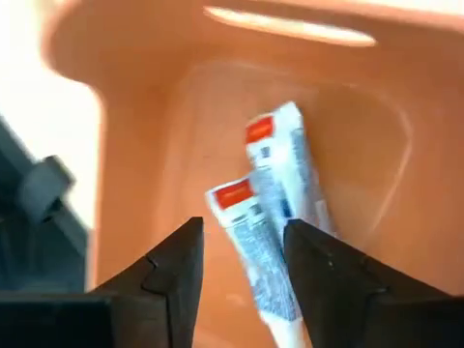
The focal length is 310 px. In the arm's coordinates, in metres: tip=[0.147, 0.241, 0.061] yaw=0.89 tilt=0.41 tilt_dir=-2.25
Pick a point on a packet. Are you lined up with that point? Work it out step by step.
Packet: at (284, 175)
Where the gripper would land: (271, 186)
Error right in the picture ≈ 0.006 m
Error up in the picture ≈ 0.006 m
Picture right, in the arm's axes = (cos(yaw), sin(yaw)) = (cos(0.89), sin(0.89)) = (0.629, 0.777)
Picture up, in the arm's axes = (-sin(yaw), cos(yaw)) = (-0.777, 0.629)
Move = error right × picture right + error up × picture up = 0.006 × (0.629, 0.777) + 0.006 × (-0.777, 0.629) = (-0.001, 0.008) m
Target = tip + move = (0.147, 0.241) + (-0.001, 0.008) = (0.146, 0.249) m
Distance to move = √((-0.001)² + 0.008²) = 0.008 m
Lined up (within 0.02 m)? 0.008 < 0.02, so yes
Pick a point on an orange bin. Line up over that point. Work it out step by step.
Orange bin: at (407, 97)
Where the gripper would land: (271, 186)
Error right in the picture ≈ 0.049 m
Error up in the picture ≈ 0.041 m
Picture right, in the arm's axes = (cos(yaw), sin(yaw)) = (cos(0.89), sin(0.89)) = (0.629, 0.777)
Picture up, in the arm's axes = (-sin(yaw), cos(yaw)) = (-0.777, 0.629)
Move = error right × picture right + error up × picture up = 0.049 × (0.629, 0.777) + 0.041 × (-0.777, 0.629) = (-0.001, 0.064) m
Target = tip + move = (0.147, 0.241) + (-0.001, 0.064) = (0.146, 0.305) m
Distance to move = √((-0.001)² + 0.064²) = 0.064 m
Lined up to begin with (within 0.02 m)? 0.064 ≥ 0.02, so no
